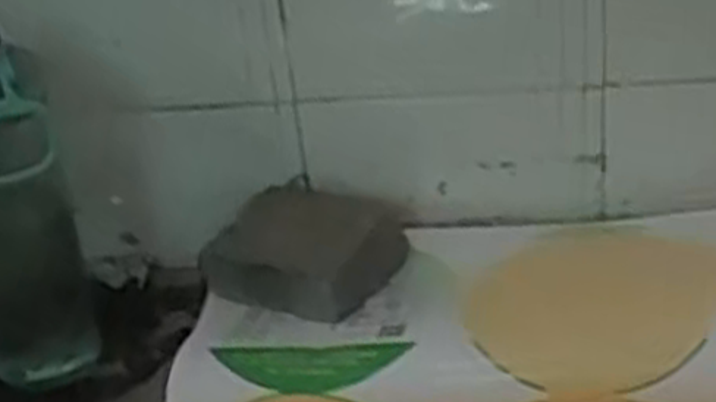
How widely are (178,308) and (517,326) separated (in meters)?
0.243

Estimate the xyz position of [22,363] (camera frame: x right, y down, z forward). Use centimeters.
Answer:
(-21.2, 10.3, 74.5)

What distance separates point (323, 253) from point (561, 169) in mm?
171

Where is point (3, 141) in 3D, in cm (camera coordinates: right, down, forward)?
(-19.5, -3.2, 65.6)

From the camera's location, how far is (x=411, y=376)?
2.137 feet

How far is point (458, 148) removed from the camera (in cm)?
76.9

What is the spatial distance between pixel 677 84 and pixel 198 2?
30.2cm

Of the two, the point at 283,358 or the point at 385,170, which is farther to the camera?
the point at 385,170

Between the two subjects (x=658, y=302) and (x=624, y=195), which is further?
(x=624, y=195)

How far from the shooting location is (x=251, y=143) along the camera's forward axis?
80.9 cm

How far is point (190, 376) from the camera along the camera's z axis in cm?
68.0

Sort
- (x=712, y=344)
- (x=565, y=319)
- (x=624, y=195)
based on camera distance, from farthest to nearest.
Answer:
1. (x=624, y=195)
2. (x=565, y=319)
3. (x=712, y=344)

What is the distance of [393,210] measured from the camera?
80.3cm

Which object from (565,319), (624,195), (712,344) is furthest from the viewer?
(624,195)

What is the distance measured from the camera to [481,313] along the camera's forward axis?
69.5 cm

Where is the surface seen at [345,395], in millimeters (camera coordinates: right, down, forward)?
(-7, 110, 657)

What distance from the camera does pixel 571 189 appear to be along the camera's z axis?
0.784 m

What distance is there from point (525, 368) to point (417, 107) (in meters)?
0.187

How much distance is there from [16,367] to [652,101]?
1.433ft

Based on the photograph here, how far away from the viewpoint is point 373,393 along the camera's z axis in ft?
2.149

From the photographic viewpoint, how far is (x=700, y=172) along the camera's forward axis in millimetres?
757

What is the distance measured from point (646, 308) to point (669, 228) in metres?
0.108
